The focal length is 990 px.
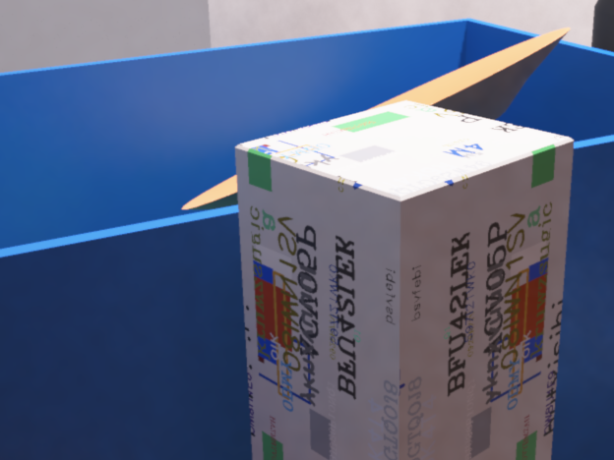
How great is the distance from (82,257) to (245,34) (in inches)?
32.51

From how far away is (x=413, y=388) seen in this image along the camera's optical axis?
25.7 cm

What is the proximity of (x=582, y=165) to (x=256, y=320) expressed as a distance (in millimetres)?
152

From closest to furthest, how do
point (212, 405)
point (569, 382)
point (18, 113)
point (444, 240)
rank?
point (444, 240)
point (212, 405)
point (569, 382)
point (18, 113)

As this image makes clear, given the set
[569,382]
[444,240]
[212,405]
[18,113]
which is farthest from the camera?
[18,113]

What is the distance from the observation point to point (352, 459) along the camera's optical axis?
27.6cm

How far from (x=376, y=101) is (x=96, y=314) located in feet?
1.154

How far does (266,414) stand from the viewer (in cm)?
30.4

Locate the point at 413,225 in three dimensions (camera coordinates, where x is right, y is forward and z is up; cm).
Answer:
(2.6, 24.0, 0.1)

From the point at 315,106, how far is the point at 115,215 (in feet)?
0.451

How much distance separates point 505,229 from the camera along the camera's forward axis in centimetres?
26.6

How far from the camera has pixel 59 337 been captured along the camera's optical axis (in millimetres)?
303

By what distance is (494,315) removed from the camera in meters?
0.273

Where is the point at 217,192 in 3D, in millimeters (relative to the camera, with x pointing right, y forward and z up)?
(-47, 528, 20)

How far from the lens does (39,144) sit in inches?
21.22

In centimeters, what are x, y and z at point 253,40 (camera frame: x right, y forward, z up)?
(-5.9, 109.0, 20.8)

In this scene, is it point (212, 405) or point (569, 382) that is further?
point (569, 382)

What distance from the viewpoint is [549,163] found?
27.2 cm

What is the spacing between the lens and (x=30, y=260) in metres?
0.291

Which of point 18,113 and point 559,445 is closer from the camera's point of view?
point 559,445

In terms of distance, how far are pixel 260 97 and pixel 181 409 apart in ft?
0.957

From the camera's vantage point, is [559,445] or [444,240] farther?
[559,445]

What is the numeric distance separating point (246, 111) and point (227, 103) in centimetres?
1.3
